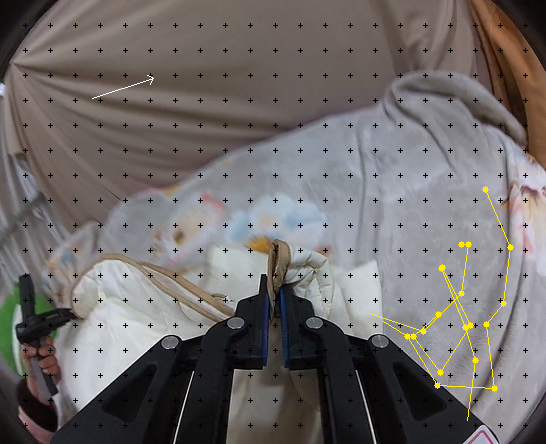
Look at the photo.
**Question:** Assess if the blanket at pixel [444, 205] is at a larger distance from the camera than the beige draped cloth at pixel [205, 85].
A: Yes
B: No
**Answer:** B

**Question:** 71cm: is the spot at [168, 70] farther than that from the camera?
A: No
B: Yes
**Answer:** A

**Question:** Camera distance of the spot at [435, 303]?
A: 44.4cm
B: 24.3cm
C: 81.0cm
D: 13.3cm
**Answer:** D

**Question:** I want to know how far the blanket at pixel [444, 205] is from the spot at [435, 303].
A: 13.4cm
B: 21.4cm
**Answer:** A

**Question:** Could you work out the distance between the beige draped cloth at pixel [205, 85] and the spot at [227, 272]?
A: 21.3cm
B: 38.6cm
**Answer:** B

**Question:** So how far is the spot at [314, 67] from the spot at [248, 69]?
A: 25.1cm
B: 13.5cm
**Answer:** B

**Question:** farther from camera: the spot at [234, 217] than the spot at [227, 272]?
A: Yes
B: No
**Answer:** A

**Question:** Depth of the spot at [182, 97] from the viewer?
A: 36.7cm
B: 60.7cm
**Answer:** A

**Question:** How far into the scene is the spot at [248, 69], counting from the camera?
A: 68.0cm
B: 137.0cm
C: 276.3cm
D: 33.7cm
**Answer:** D

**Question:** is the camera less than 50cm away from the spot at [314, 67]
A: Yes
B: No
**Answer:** A

